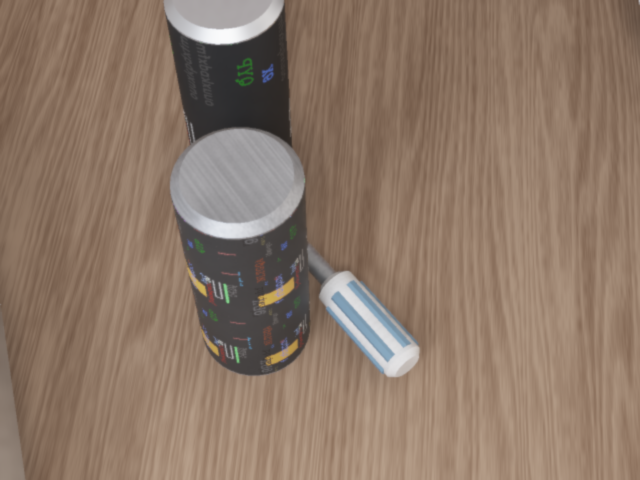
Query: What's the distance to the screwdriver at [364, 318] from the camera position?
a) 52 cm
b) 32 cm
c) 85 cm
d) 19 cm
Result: a) 52 cm
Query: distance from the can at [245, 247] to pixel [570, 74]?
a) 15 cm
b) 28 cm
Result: b) 28 cm
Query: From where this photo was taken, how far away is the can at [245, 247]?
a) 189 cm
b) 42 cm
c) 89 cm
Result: b) 42 cm
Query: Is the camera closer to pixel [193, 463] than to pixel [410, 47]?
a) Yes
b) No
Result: a) Yes
